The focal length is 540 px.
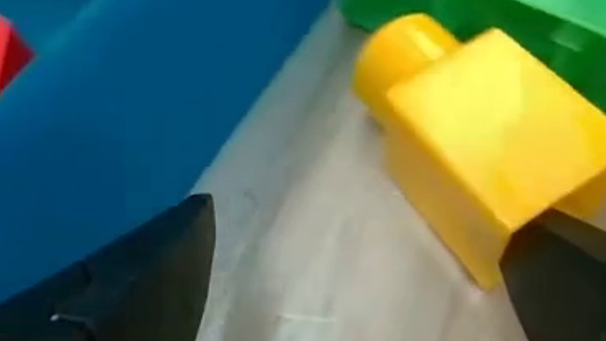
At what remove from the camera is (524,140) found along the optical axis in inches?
3.85

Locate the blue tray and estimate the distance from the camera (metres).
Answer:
(178,73), 0.108 metres

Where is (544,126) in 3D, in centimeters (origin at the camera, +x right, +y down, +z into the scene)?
(4.5, -0.8, 9.9)

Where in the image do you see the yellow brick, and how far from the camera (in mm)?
(499, 144), 98 mm

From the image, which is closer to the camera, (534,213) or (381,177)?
(534,213)

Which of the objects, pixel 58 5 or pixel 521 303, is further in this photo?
pixel 58 5

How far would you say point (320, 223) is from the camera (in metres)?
0.13

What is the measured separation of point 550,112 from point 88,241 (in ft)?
0.31

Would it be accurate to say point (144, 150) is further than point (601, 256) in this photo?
Yes

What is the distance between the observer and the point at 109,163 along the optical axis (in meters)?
0.10

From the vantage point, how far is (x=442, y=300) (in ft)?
0.38

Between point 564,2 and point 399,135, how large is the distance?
0.05 metres

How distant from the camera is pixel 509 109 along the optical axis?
4.00 inches

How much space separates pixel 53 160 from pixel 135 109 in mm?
19

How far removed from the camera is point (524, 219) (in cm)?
9.3

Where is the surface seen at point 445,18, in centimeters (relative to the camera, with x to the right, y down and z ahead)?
(3.6, -3.8, 13.1)

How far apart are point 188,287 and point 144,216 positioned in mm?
38

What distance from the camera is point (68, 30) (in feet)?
0.26

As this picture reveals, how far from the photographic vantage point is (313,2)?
15.1 cm
